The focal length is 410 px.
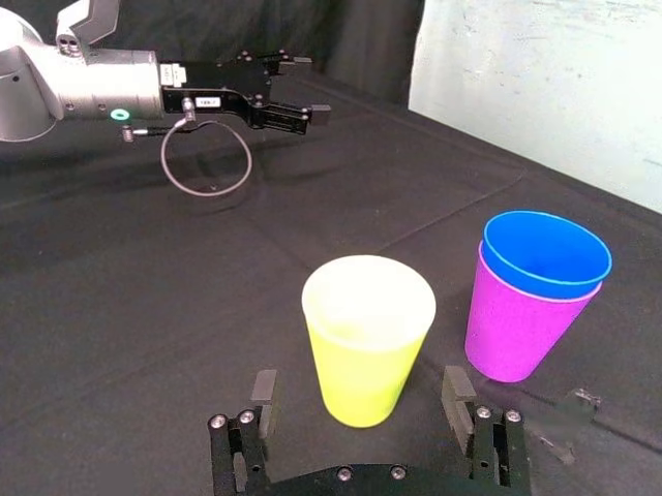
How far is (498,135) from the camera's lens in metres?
0.832

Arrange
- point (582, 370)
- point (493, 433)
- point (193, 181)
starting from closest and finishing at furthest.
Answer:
point (493, 433) → point (582, 370) → point (193, 181)

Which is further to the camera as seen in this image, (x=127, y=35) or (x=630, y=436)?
(x=127, y=35)

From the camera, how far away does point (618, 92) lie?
2.077 feet

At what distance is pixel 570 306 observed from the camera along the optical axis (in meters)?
0.199

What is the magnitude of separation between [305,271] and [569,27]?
64.6cm

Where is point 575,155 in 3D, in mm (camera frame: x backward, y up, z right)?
(-717, 176, 427)

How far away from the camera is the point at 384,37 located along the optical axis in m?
0.846

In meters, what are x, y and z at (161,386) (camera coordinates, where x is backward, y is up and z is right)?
(-0.246, -0.081, -0.105)

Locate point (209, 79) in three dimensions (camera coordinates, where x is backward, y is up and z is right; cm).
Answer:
(-36.2, 15.7, -11.2)

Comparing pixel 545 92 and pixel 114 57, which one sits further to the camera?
pixel 545 92

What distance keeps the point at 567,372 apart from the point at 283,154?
1.260 ft

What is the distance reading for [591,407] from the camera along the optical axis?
0.794ft

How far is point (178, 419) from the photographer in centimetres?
23.0

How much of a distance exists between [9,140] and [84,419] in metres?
0.237

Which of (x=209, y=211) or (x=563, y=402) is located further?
(x=209, y=211)

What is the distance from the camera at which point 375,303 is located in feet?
0.737

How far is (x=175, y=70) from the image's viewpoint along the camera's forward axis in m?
0.358

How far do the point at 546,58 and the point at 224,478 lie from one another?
0.812m

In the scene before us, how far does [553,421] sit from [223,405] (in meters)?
0.192

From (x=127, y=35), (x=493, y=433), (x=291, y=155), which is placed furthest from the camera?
(x=127, y=35)

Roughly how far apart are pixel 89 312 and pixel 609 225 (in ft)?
1.529

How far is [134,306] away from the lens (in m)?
0.297
